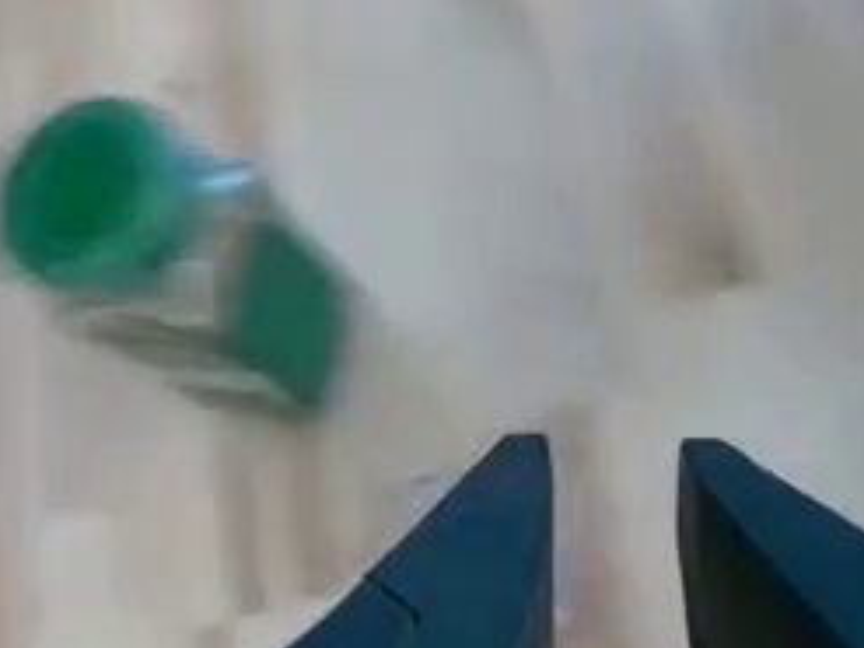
Q1. If one sentence says the green cap at 92,197 is not left of centre and another says the green cap at 92,197 is not right of centre, which sentence is wrong, the first or the second?
A1. The first.

Q2. If you stood in front of the camera looking at it, would the green cap at 92,197 be on your left?
A2. No.

